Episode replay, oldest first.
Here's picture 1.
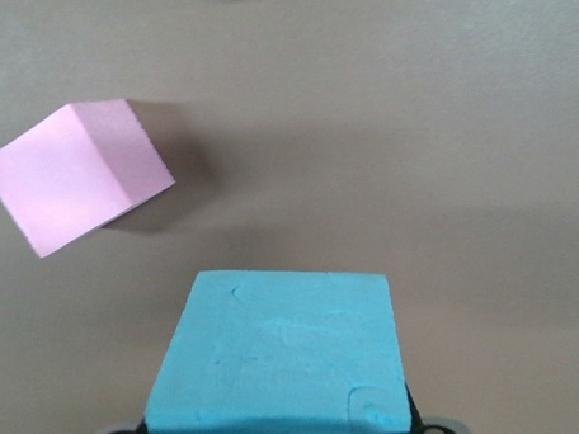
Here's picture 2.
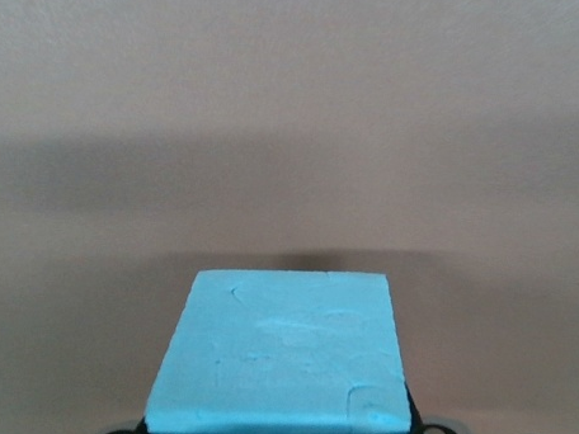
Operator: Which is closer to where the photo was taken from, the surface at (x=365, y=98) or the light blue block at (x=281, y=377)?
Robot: light blue block at (x=281, y=377)
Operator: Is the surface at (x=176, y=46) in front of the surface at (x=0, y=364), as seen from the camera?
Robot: yes
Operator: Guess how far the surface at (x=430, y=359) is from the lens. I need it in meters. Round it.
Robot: 0.21
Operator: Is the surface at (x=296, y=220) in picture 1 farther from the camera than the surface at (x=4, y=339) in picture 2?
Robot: yes
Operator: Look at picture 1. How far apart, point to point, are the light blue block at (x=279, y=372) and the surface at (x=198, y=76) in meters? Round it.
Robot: 0.21
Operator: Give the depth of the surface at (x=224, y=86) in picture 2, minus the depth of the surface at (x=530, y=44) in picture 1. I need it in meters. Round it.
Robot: -0.07
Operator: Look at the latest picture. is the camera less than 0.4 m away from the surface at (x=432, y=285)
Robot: yes
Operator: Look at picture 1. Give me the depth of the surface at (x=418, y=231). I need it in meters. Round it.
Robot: 0.29
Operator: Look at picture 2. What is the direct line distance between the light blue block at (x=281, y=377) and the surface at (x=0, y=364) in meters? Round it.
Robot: 0.18
